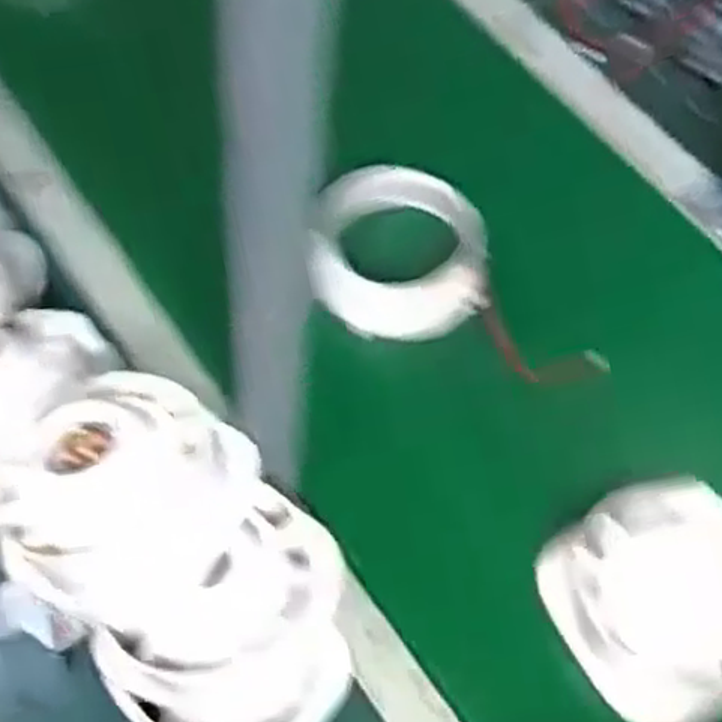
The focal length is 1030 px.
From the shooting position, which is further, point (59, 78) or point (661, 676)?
point (59, 78)

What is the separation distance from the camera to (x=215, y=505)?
55.5 cm

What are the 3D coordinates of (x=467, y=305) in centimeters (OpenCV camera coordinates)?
(7.7, -4.0, 77.8)

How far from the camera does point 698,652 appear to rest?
642 mm

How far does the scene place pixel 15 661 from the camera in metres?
0.64

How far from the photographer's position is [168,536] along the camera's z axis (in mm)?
544

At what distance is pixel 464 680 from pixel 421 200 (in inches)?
15.34

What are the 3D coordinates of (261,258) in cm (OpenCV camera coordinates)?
(-10.3, -10.3, 106.1)

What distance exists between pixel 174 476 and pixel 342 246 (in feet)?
1.10

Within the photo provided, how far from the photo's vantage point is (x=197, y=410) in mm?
592

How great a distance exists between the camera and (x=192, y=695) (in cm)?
57.0

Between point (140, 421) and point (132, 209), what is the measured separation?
54.0 cm

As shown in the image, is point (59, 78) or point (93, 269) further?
point (59, 78)

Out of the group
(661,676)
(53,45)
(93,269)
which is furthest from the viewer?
(53,45)

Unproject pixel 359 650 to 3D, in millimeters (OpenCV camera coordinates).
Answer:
(-1, 191, 667)

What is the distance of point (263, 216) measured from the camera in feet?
3.42

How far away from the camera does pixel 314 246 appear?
0.84 meters

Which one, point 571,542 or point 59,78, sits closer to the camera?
point 571,542

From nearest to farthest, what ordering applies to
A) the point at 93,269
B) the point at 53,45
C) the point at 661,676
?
1. the point at 661,676
2. the point at 93,269
3. the point at 53,45

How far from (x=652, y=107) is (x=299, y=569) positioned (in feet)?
1.77

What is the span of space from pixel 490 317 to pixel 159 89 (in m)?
0.39

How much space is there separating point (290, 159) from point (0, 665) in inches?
22.55

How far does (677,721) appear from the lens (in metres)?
0.65
